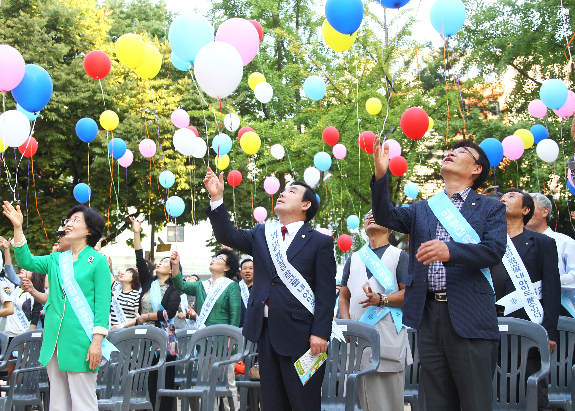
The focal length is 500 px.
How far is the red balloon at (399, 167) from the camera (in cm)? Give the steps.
Edge pixels: (398, 155), (398, 176)
Real span ≈ 35.5 cm
Apparent span = 176 - 155 = 21 px
Depth = focal length · real span / apparent span = 500 · 35.5 / 21 = 845.2 cm
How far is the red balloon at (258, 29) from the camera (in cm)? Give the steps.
Edge pixels: (250, 19), (261, 40)
Real span ≈ 32.4 cm
Apparent span = √((261 - 250)² + (40 - 19)²) = 24 px
Depth = focal length · real span / apparent span = 500 · 32.4 / 24 = 675.0 cm
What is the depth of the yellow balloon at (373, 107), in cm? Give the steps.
Edge pixels: (373, 97), (373, 115)
Real span ≈ 33.4 cm
Apparent span = 115 - 97 = 18 px
Depth = focal length · real span / apparent span = 500 · 33.4 / 18 = 927.8 cm
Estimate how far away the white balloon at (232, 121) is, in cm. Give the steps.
Edge pixels: (231, 112), (231, 131)
Real span ≈ 29.2 cm
Apparent span = 131 - 112 = 19 px
Depth = focal length · real span / apparent span = 500 · 29.2 / 19 = 768.4 cm
